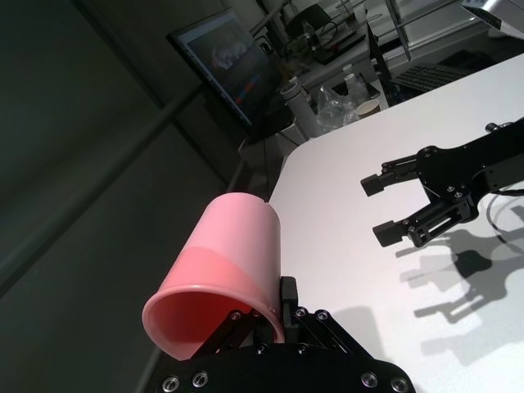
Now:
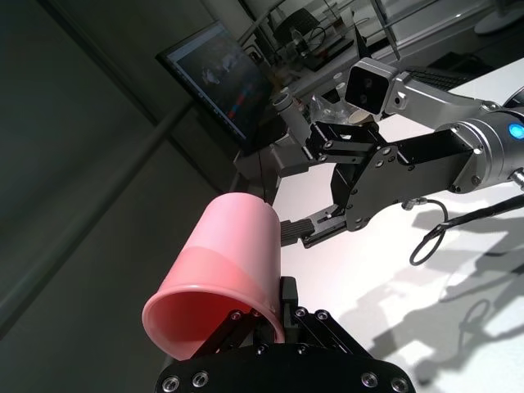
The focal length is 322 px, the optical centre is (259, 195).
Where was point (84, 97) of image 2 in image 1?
[93, 76]
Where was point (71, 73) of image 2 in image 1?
[82, 50]
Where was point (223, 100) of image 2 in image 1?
[232, 85]
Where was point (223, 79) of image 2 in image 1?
[232, 66]
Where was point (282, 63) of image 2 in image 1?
[292, 56]
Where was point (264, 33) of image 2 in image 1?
[275, 27]
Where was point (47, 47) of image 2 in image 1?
[59, 24]
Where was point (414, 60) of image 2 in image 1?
[425, 59]
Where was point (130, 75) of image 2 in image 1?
[140, 58]
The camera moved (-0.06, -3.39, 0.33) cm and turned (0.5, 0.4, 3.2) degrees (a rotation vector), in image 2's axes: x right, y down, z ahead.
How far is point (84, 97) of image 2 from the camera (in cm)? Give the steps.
Match in image 1: (93, 76)
Lens distortion: small
Corrected for the turn = (93, 76) rotated by (-0.5, -0.4, -3.2) degrees = (84, 88)
Disparity in y = 88 − 97 = -9 px, too small to triangulate
Depth ≈ 110.7 cm
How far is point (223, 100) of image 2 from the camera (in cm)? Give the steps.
Match in image 1: (232, 85)
Lens distortion: small
Corrected for the turn = (232, 85) rotated by (-0.5, -0.4, -3.2) degrees = (224, 90)
Disparity in y = 90 − 100 = -10 px
Pixels from centre = 90 − 195 = -105 px
Depth = (focal length × move down − pixels from centre × move ahead) / disparity = (322 × (-3.39) − (-105) × 0.33) / (-10) = (-1091.58 − (-34.65)) / (-10) = -1056.93 / (-10) = 105.7 cm
